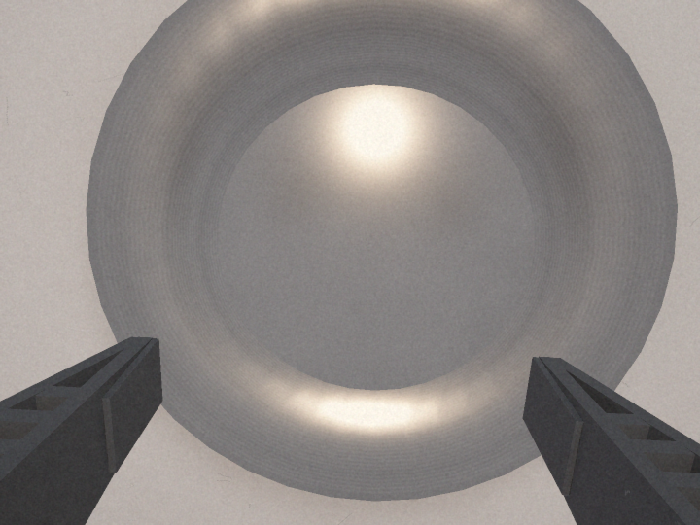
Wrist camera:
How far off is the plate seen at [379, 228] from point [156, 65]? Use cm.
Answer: 9.4
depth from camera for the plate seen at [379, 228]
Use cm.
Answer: 20.2
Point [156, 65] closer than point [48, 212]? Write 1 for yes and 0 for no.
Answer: 1
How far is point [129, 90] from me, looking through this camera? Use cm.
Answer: 18.0
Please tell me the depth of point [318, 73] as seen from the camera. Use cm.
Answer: 18.4
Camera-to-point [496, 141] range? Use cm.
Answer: 19.1
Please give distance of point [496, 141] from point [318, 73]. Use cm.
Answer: 6.6
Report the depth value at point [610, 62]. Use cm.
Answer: 17.1
